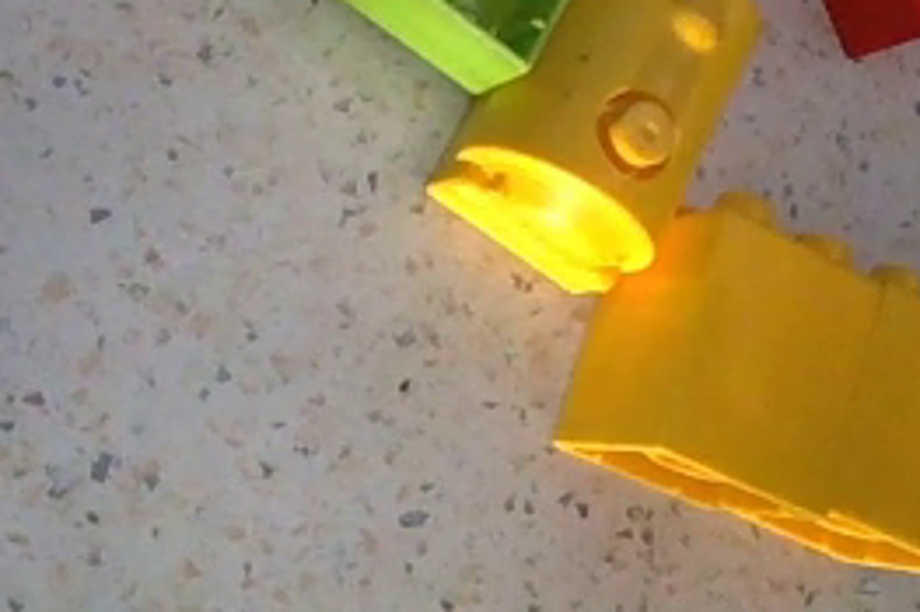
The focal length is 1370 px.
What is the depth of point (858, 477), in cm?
20.6
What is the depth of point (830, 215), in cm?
25.0
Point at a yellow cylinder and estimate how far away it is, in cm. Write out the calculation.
Position in the image: (596, 120)
Endpoints: (541, 59), (698, 164)
Size in the image = √((698 - 541)² + (164 - 59)²) = 189 px
Physical size ≈ 2.8 cm
Depth = focal length × physical size / size in the image = 1370 × 2.8 / 189 = 20.3 cm
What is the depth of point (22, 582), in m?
0.182
